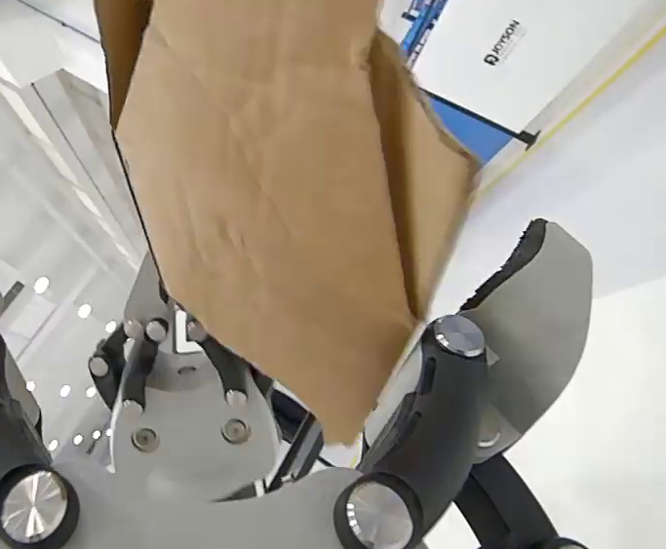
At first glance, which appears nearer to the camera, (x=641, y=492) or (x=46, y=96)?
(x=641, y=492)

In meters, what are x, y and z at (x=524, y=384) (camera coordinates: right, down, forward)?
(0.033, 0.020, 0.096)

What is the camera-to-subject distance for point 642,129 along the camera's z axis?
2143 millimetres

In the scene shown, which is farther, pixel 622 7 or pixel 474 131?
pixel 474 131

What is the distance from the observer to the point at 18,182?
150.39 inches

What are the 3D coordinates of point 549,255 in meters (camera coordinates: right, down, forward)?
(0.041, -0.004, 0.102)

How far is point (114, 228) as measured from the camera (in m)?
4.98

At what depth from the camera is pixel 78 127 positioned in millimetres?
4109

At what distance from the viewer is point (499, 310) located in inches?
3.88

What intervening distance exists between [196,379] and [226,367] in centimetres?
1.5

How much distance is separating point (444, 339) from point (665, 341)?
389 mm

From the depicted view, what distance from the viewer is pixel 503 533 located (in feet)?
0.30

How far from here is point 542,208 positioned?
2751 mm

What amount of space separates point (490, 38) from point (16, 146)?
3945 millimetres

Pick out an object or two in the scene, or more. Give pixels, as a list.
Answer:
- carton (265,110)

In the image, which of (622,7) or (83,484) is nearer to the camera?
(83,484)

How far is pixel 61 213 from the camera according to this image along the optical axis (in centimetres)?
453.1

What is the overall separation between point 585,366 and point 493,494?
443 mm
